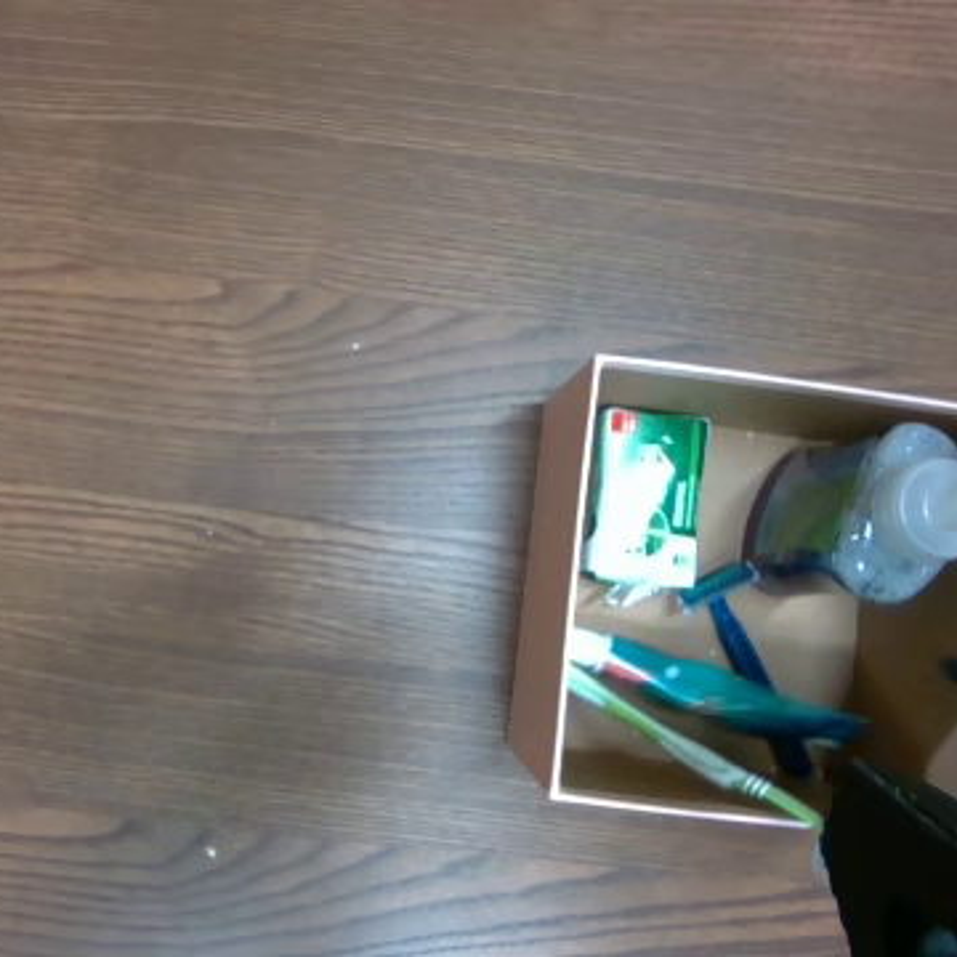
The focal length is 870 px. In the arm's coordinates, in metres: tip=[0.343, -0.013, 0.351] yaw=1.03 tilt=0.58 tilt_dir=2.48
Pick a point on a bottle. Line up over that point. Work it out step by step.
Bottle: pixel (875, 506)
Spot straight below the gripper: (354, 629)
Offset right in the image ≈ 0.214 m
Offset up in the image ≈ 0.057 m
Image right, in the arm's axes = (cos(yaw), sin(yaw)) = (cos(1.03), sin(1.03)) = (0.515, 0.857)
Image up, in the arm's axes = (-sin(yaw), cos(yaw)) = (-0.857, 0.515)
Move = offset right * image right + offset up * image up = 0.214 * (0.515, 0.857) + 0.057 * (-0.857, 0.515) = (0.061, 0.213) m
New position = tip + move = (0.343, -0.013) + (0.061, 0.213) = (0.404, 0.200) m
Distance to move = sqrt(0.061^2 + 0.213^2) = 0.222 m
Lined up before the move (within 0.02 m)? 0.222 >= 0.02, so no
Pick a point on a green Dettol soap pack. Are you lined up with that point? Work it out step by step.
Green Dettol soap pack: pixel (652, 442)
Spot straight below the gripper: (354, 629)
Offset right in the image ≈ 0.148 m
Offset up in the image ≈ 0.096 m
Image right, in the arm's axes = (cos(yaw), sin(yaw)) = (cos(1.03), sin(1.03)) = (0.515, 0.857)
Image up, in the arm's axes = (-sin(yaw), cos(yaw)) = (-0.857, 0.515)
Move = offset right * image right + offset up * image up = 0.148 * (0.515, 0.857) + 0.096 * (-0.857, 0.515) = (-0.006, 0.176) m
New position = tip + move = (0.343, -0.013) + (-0.006, 0.176) = (0.337, 0.163) m
Distance to move = sqrt((-0.006)^2 + 0.176^2) = 0.176 m
Lined up (within 0.02 m)? 0.176 >= 0.02, so no
